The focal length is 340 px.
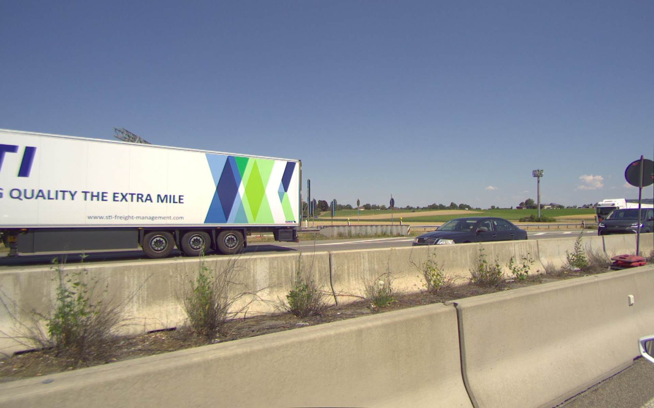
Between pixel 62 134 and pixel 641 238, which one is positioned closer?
pixel 62 134

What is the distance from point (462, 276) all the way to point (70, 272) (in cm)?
939

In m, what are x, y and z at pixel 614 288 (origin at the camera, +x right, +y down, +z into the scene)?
(3.12, 0.87, 3.67)

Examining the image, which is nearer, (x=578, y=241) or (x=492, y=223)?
(x=578, y=241)

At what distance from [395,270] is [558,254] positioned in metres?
4.95

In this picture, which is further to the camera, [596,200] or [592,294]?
[596,200]

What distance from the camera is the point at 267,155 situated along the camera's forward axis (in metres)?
14.4

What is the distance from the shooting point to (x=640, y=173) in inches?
366

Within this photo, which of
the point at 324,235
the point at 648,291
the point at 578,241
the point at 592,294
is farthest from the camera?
the point at 324,235

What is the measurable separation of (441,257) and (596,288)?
3188 mm

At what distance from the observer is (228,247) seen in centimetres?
1564

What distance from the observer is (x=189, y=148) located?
42.1ft

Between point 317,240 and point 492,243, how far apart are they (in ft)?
41.9

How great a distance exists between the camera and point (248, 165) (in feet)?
45.8

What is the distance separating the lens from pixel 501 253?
7.70 meters

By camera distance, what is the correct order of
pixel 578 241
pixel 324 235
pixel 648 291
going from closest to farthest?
pixel 648 291, pixel 578 241, pixel 324 235

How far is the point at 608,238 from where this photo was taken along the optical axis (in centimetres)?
1056

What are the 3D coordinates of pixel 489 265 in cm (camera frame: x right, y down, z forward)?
(317, 112, 666)

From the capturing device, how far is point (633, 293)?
12.6ft

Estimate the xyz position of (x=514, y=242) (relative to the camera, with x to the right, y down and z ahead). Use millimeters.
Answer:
(4402, 838, 7982)

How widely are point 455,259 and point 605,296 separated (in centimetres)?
337

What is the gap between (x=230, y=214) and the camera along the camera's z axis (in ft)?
44.3

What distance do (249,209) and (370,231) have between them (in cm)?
1412
